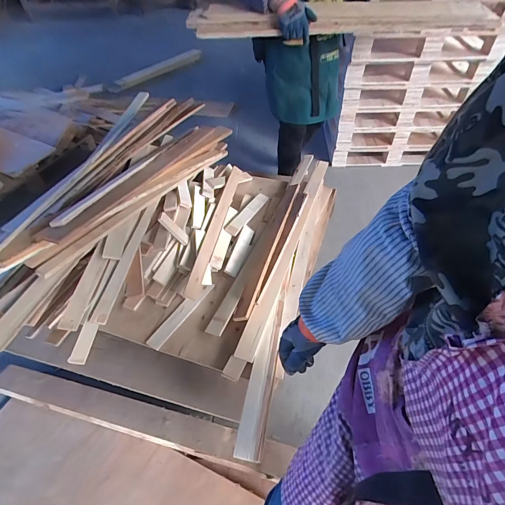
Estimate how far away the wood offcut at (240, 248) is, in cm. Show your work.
Endpoints: (250, 228), (230, 276)
Actual span ≈ 21.2 cm
Span in pixels = √((250 - 230)² + (276 - 228)²) = 52 px
Focal length ≈ 330 px
Depth = focal length · actual span / span in pixels = 330 · 21.2 / 52 = 134.5 cm
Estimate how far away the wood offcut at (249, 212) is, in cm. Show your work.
Endpoints: (264, 195), (228, 233)
Actual span ≈ 23.6 cm
Span in pixels = √((264 - 228)² + (233 - 195)²) = 52 px
Depth = focal length · actual span / span in pixels = 330 · 23.6 / 52 = 149.8 cm
